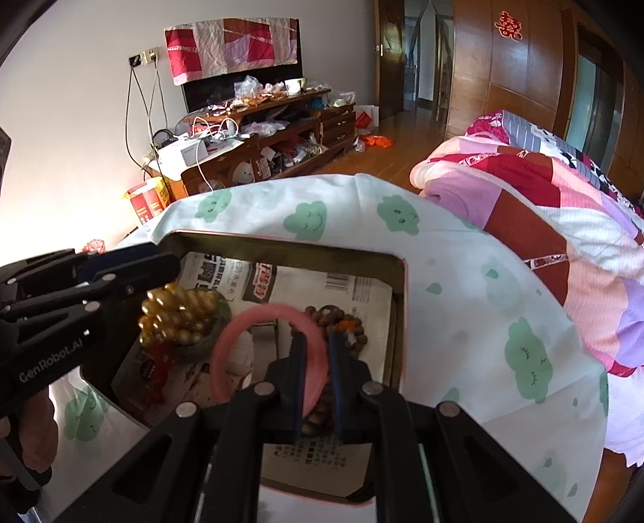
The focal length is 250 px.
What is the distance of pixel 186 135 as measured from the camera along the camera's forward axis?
3.355ft

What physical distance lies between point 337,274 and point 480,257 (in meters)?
0.138

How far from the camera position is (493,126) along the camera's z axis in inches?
31.09

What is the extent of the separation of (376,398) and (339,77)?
249.2 cm

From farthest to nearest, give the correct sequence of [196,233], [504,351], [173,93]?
1. [173,93]
2. [196,233]
3. [504,351]

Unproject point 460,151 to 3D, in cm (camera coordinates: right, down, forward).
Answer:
(43.5, -34.9, 65.3)

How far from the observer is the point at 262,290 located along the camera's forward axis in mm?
196

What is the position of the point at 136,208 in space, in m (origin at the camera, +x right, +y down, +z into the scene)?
(-0.893, -0.271, 0.967)

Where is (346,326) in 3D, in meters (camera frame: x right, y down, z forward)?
(0.016, 0.041, 0.158)

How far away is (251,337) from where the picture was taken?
0.550 feet

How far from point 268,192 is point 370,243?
140mm

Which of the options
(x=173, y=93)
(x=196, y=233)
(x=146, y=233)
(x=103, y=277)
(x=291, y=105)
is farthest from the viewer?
(x=291, y=105)

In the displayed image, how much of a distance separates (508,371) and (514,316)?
0.049 m

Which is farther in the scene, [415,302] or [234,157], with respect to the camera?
[234,157]

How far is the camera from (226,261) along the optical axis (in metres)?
0.207

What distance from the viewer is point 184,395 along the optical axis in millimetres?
135

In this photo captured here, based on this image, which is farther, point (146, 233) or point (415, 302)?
point (146, 233)

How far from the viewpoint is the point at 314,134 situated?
151.4 cm

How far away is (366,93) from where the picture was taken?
2300 millimetres

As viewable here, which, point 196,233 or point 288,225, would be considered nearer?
point 196,233

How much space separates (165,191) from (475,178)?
124.8 cm

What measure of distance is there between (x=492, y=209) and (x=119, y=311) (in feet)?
1.583

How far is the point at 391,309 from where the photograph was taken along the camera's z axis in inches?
6.97
